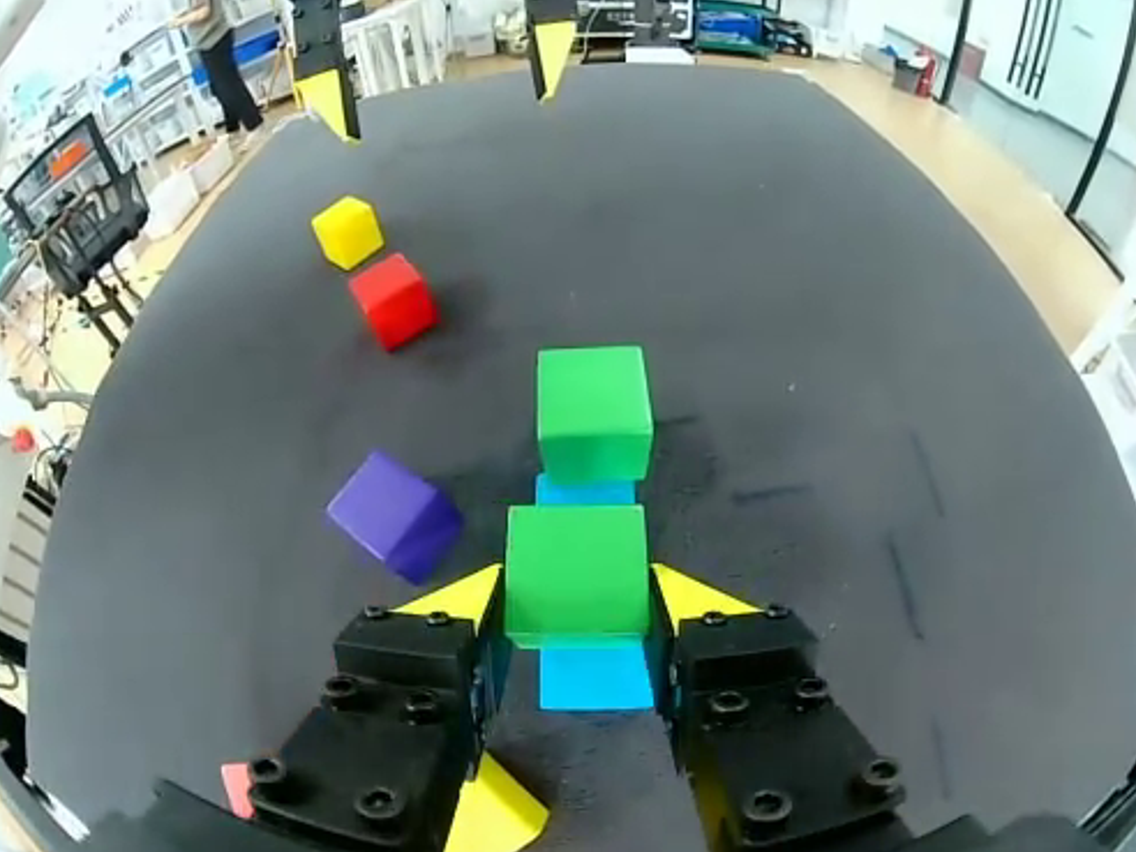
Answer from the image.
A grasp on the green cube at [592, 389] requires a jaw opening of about 3.0 cm.
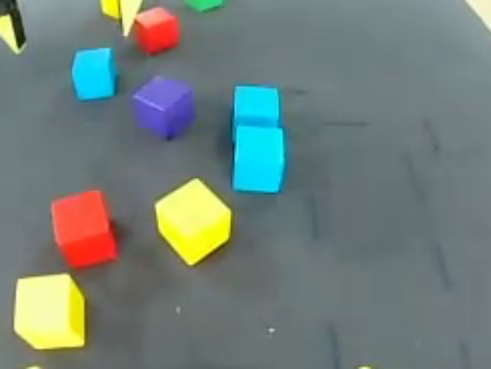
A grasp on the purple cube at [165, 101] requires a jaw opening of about 4.1 cm.
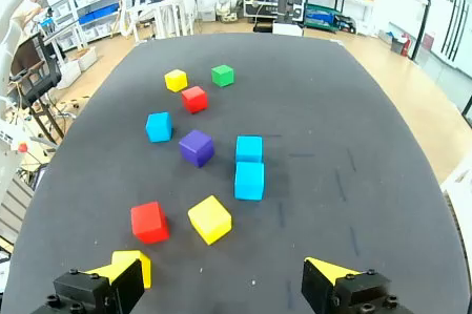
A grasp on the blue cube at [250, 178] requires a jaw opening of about 3.0 cm.
